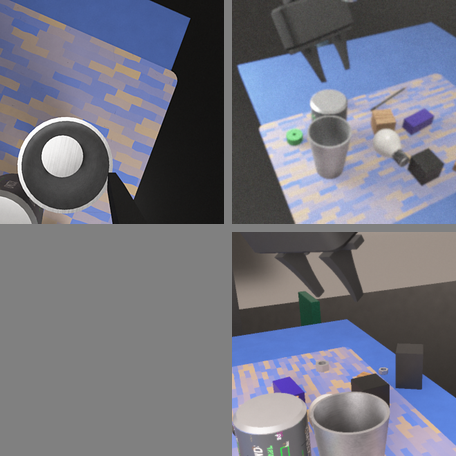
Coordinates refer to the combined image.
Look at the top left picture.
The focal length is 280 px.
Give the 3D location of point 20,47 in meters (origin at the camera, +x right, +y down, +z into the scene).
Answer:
(-0.112, -0.079, 0.334)

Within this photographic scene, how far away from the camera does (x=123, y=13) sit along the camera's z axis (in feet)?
1.198

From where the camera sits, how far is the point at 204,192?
1.344 meters

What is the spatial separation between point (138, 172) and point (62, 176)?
0.094m

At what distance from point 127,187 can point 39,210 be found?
12.6 centimetres

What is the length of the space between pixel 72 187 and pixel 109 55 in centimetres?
17.0

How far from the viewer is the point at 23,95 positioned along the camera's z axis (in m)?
0.329

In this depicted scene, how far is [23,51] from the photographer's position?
33.4cm

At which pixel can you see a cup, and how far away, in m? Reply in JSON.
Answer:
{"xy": [64, 165], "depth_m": 0.328}

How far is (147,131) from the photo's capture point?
35.7 cm

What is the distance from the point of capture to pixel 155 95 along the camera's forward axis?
36.4 centimetres

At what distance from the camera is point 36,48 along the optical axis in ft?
1.108

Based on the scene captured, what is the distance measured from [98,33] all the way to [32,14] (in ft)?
0.283

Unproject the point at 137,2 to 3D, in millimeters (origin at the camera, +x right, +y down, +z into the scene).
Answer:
(33, -143, 371)

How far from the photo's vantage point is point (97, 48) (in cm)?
35.4

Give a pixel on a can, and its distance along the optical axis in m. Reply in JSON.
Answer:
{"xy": [10, 203], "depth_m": 0.214}
